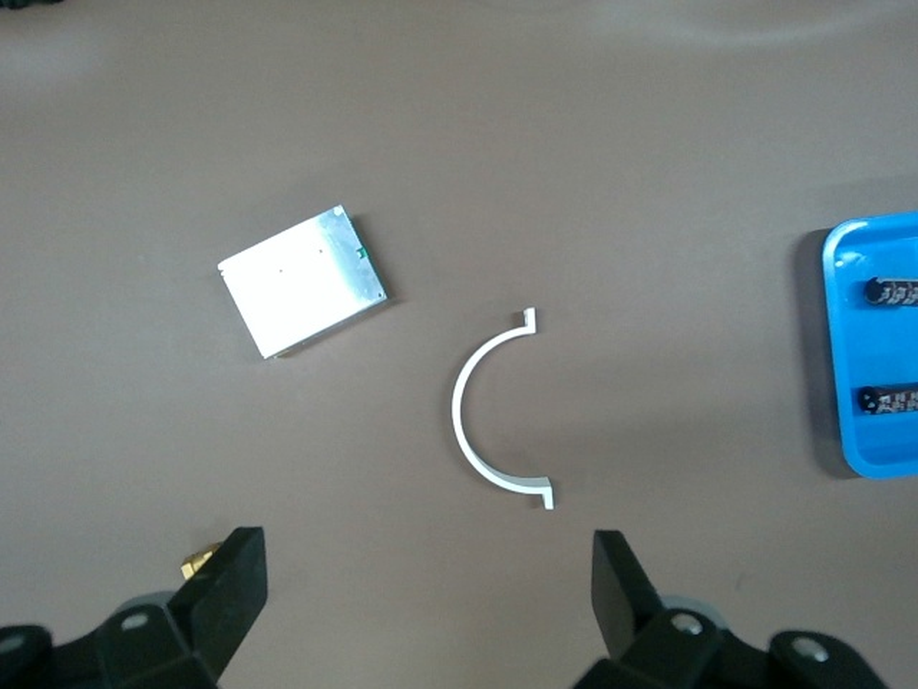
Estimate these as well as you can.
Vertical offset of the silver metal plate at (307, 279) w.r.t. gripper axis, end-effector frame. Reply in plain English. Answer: Shift 97 millimetres up to line up.
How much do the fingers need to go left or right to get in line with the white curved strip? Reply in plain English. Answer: From here, 77 millimetres right.
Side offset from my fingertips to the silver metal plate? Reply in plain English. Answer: Maybe 137 millimetres left.
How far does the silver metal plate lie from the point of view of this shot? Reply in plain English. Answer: About 522 millimetres from the camera.
